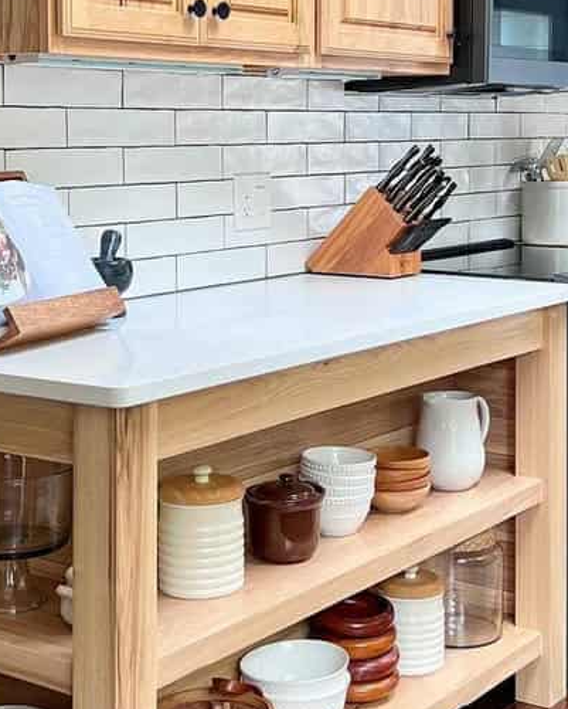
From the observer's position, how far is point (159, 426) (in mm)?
2084

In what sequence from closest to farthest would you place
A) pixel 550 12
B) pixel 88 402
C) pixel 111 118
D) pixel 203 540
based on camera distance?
pixel 88 402 → pixel 203 540 → pixel 111 118 → pixel 550 12

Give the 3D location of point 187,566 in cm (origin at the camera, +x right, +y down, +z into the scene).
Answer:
(-15, 34, 234)

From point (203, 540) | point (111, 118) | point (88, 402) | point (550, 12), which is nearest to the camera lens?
point (88, 402)

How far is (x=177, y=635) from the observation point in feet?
7.26

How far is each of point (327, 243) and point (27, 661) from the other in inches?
58.3

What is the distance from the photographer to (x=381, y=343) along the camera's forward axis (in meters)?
2.48

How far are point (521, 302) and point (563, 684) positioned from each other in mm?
878

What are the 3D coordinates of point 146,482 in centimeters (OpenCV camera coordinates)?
(-19, 18, 204)

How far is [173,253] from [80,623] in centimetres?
112

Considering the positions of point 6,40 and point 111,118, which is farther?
point 111,118

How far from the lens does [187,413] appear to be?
2136 millimetres

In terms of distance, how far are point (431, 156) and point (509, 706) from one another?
1.27 m

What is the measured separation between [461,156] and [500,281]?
89 centimetres

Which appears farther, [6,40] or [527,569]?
[527,569]

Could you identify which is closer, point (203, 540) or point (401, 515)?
point (203, 540)

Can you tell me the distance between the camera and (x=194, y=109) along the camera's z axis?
10.0 feet

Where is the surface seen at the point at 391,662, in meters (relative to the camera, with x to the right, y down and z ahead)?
(0.21, 0.59, 2.80)

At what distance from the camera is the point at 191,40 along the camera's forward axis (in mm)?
2558

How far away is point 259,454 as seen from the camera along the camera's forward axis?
9.51ft

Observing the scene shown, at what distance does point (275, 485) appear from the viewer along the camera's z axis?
260cm

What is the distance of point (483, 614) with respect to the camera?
3.08 meters

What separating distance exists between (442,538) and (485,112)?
1.70 m
